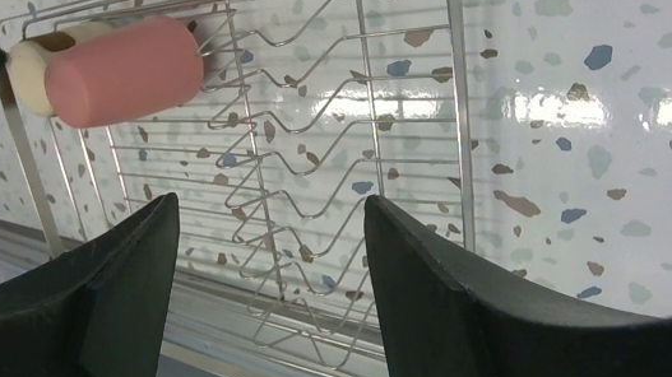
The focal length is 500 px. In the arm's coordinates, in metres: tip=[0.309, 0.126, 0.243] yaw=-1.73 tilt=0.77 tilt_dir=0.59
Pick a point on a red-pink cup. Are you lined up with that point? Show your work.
Red-pink cup: at (142, 69)
Spot straight below the gripper: (459, 78)
Gap right in the picture ≈ -0.209 m
Gap up in the picture ≈ -0.004 m
Picture right, in the arm's axes = (cos(yaw), sin(yaw)) = (cos(-1.73), sin(-1.73)) = (-0.159, -0.987)
Picture up, in the arm's axes = (-sin(yaw), cos(yaw)) = (0.987, -0.159)
Move = gap right × picture right + gap up × picture up = -0.209 × (-0.159, -0.987) + (-0.004) × (0.987, -0.159) = (0.029, 0.207) m
New position = tip + move = (0.309, 0.126) + (0.029, 0.207) = (0.338, 0.333) m
Distance to move = √(0.029² + 0.207²) = 0.209 m
Lined up (within 0.02 m)? 0.209 ≥ 0.02, so no
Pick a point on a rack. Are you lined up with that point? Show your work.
Rack: at (332, 103)
Spot straight below the gripper: (459, 78)
Gap right in the picture ≈ -0.099 m
Gap up in the picture ≈ -0.035 m
Picture right, in the arm's axes = (cos(yaw), sin(yaw)) = (cos(-1.73), sin(-1.73)) = (-0.159, -0.987)
Picture up, in the arm's axes = (-sin(yaw), cos(yaw)) = (0.987, -0.159)
Move = gap right × picture right + gap up × picture up = -0.099 × (-0.159, -0.987) + (-0.035) × (0.987, -0.159) = (-0.019, 0.103) m
New position = tip + move = (0.309, 0.126) + (-0.019, 0.103) = (0.290, 0.229) m
Distance to move = √((-0.019)² + 0.103²) = 0.105 m
Lined up (within 0.02 m)? 0.105 ≥ 0.02, so no
